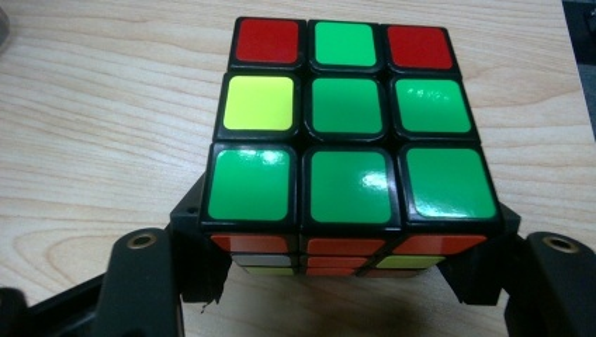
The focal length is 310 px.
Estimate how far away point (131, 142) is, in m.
0.14
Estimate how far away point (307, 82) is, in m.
0.06
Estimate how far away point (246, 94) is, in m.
0.06
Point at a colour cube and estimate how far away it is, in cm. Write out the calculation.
Position in the image: (349, 191)
Endpoints: (212, 145), (480, 149)
Span in the image = √((480 − 212)² + (149 − 145)²) = 268 px
True span ≈ 5.1 cm
Distance = focal length × true span ÷ span in the image = 310 × 5.1 ÷ 268 = 5.9 cm
